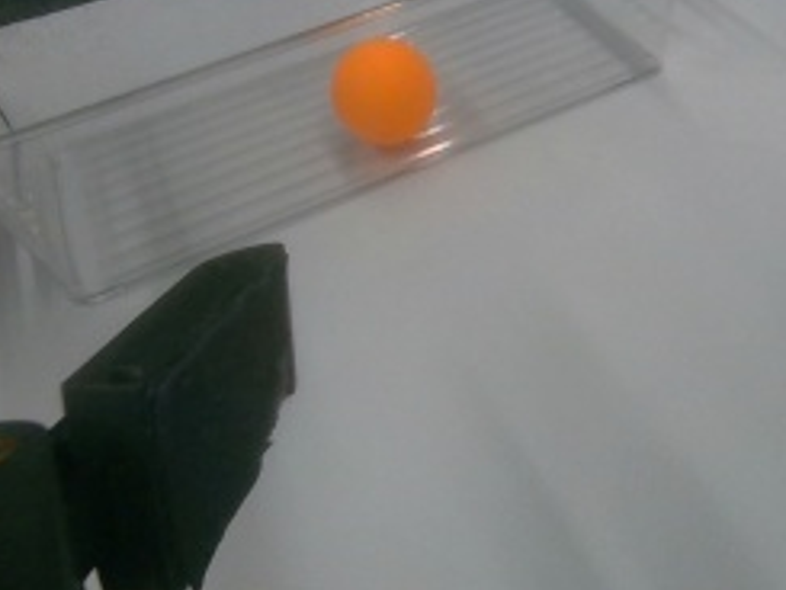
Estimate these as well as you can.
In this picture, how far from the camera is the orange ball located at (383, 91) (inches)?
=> 9.5 in
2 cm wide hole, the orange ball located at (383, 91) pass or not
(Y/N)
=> N
